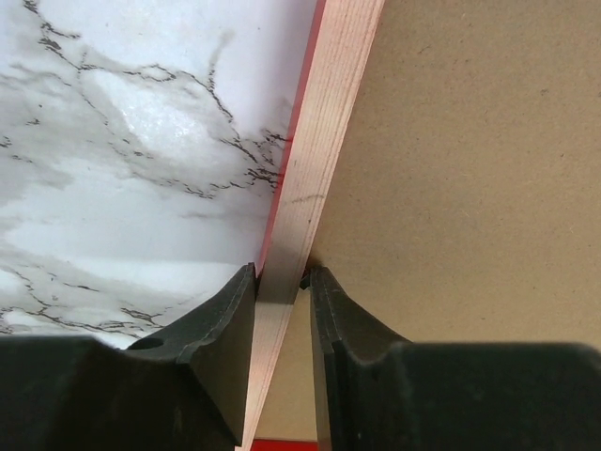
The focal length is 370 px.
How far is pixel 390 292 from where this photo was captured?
17.2 centimetres

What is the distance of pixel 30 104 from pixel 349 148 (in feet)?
0.35

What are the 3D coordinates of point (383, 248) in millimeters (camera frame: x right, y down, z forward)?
(34, 8, 158)

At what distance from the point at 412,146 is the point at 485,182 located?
35 mm

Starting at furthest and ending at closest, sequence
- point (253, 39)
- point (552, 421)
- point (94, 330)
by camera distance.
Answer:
point (94, 330), point (253, 39), point (552, 421)

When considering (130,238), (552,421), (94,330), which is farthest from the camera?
(94,330)

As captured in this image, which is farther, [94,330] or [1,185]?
[94,330]

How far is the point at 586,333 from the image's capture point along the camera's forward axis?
198mm

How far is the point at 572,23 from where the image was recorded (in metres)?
0.12

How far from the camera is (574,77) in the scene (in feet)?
0.41

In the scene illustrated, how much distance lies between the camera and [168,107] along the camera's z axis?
12.3cm

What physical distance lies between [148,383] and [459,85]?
126mm

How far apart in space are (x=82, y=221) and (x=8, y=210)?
26mm

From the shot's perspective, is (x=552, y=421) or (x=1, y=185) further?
(x=1, y=185)

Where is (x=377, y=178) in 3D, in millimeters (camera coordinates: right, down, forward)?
(28, -20, 139)

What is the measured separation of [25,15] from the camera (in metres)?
0.11

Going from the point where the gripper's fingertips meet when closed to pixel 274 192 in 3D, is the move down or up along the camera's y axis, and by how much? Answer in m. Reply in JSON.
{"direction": "up", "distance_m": 0.033}

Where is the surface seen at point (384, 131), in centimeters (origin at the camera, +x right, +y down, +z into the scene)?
(2.9, -3.5, 13.0)

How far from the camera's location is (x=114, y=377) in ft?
0.13

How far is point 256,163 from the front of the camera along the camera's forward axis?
13.5 cm

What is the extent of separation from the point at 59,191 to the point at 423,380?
0.484 ft

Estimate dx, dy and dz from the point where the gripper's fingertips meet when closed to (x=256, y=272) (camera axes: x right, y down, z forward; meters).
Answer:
(-0.014, 0.000, 0.010)

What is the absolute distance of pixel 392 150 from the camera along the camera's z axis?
0.13 m

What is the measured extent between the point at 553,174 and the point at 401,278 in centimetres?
7.4

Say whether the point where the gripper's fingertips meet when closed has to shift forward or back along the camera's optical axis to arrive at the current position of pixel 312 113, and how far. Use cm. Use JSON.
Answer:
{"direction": "back", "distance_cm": 3.1}

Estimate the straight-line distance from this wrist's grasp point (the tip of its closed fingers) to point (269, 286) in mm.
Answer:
8
